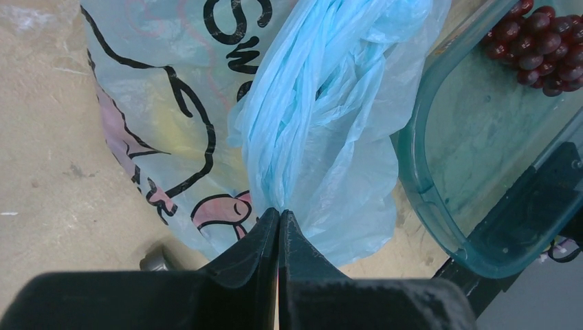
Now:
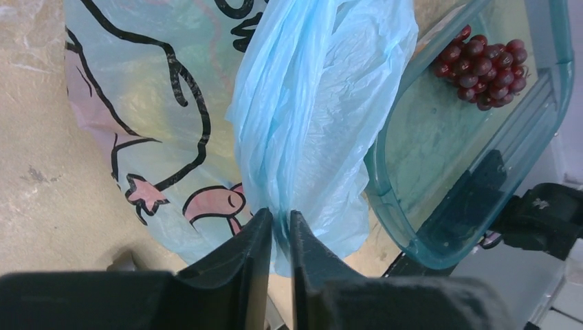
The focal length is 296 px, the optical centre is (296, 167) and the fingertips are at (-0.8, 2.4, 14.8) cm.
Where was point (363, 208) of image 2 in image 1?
[386, 208]
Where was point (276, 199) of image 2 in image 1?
[281, 199]
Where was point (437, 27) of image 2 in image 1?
[487, 3]
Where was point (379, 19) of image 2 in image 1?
out of view
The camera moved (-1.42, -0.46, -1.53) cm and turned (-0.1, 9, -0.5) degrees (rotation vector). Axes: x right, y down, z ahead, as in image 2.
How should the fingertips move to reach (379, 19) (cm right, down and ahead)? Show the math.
In image 1: out of view, so can't triangulate
Depth by eye ≈ 14.8 cm
Right of the camera = (x - centre x) · depth / focal length = (379 - 296) · 14.8 / 296 = 4.2 cm
Down from the camera = (y - centre y) · depth / focal length = (19 - 167) · 14.8 / 296 = -7.4 cm
Offset = (right, down, depth) - fingertips = (4.2, -7.4, 14.8) - (-0.8, 2.4, 14.8) = (5.0, -9.8, 0.0) cm
Between the fingers? no
